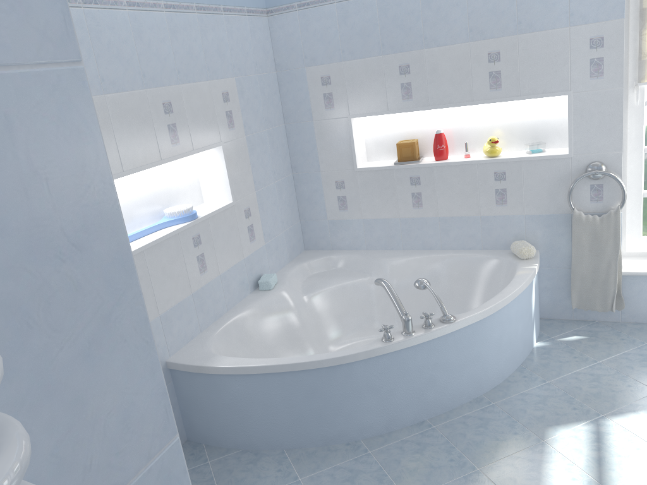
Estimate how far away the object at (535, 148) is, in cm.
324.3
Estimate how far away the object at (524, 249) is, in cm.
324.7
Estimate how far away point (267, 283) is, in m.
3.337
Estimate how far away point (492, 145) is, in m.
3.258
